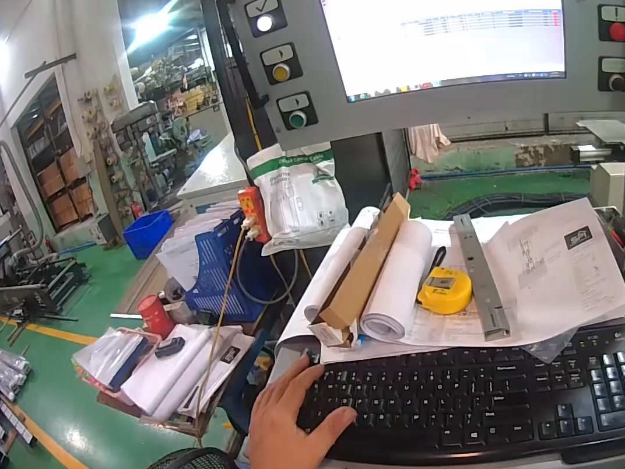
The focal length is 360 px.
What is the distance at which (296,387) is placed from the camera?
1.267 ft

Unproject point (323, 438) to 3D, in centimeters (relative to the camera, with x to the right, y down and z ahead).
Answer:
(0.0, 21.3, 33.7)

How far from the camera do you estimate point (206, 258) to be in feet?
3.490

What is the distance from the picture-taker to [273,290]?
144.6cm

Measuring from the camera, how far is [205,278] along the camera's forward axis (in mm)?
1123

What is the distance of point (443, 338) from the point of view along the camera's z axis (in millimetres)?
396

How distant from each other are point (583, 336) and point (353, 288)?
0.948ft

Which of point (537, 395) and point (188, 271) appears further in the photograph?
point (188, 271)

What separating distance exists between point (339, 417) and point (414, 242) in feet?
0.939

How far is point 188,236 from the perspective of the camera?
3.494ft

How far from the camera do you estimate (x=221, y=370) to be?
94.4 cm

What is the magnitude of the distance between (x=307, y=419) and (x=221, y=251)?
2.389 ft

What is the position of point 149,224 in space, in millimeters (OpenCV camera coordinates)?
(-2409, -165, 4846)

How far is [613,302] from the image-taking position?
266 mm

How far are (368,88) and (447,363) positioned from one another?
1.348 feet

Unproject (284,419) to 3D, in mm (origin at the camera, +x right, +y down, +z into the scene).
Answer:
(-41, 196, 355)

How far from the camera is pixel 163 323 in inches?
45.36

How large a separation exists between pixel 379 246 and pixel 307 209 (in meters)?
0.357

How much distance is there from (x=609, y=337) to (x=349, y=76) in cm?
51.5
